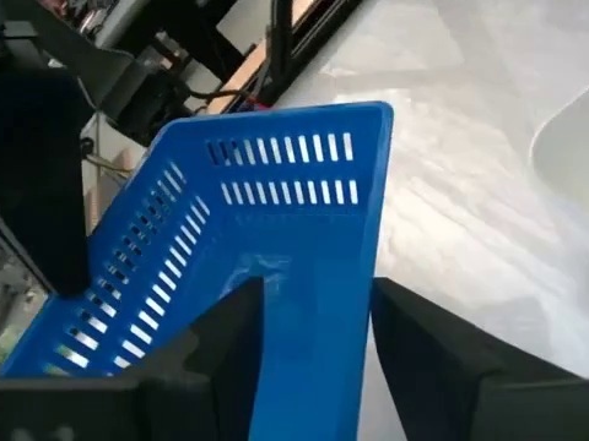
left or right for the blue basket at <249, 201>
left
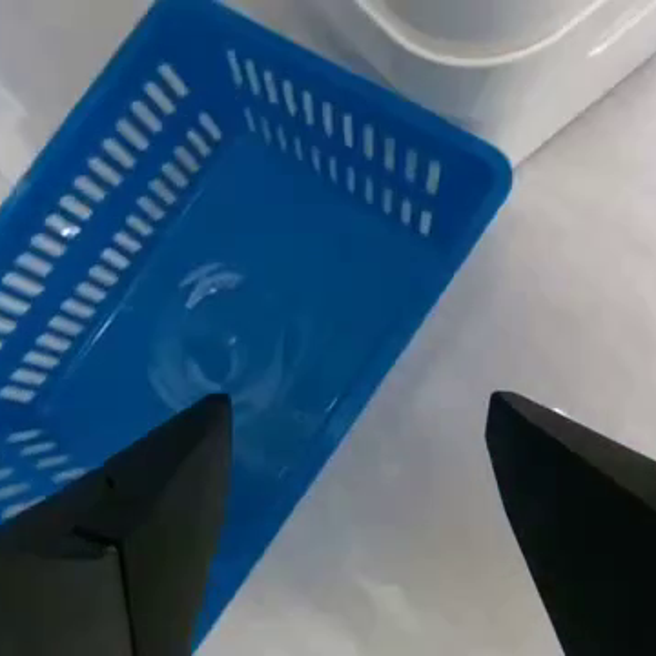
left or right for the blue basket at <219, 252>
left
